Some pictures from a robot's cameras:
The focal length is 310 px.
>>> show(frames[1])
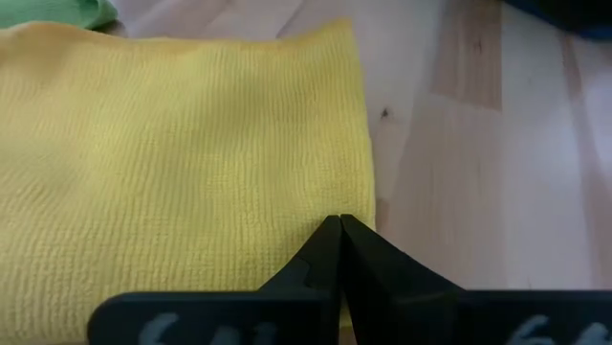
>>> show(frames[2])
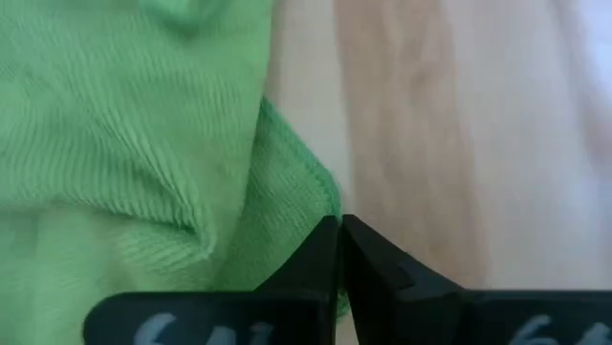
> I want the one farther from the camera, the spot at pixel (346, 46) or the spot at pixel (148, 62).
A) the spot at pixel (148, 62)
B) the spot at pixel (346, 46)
B
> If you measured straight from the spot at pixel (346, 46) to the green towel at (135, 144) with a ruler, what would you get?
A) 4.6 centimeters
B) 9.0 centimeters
B
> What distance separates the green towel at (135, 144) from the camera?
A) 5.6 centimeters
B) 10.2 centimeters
B
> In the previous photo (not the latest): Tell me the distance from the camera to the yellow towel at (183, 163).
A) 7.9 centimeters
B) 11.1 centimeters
B
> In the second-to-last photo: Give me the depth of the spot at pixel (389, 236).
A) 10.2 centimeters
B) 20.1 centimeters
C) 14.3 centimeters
A
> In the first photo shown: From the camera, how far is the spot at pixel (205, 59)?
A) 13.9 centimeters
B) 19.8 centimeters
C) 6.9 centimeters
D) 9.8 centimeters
A
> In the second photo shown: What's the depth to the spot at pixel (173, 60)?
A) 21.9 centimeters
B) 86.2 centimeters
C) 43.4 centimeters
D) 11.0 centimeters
D
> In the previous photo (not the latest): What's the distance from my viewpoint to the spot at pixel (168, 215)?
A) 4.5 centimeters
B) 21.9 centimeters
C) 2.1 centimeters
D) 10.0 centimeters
D
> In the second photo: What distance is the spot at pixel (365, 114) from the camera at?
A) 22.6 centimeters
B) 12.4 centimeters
B
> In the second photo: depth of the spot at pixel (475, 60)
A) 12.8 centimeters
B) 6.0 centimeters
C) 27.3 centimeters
A
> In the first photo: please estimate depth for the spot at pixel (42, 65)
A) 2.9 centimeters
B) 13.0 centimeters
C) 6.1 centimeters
B
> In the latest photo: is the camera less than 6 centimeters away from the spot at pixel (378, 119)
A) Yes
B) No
B
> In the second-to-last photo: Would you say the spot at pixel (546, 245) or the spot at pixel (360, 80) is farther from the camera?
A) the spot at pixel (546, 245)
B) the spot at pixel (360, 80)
B
